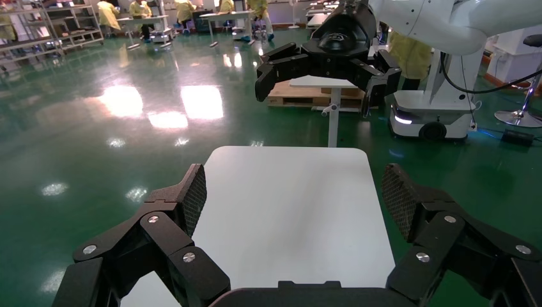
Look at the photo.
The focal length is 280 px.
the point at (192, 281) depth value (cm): 7.8
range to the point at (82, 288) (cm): 7.7
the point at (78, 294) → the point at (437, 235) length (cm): 11.1
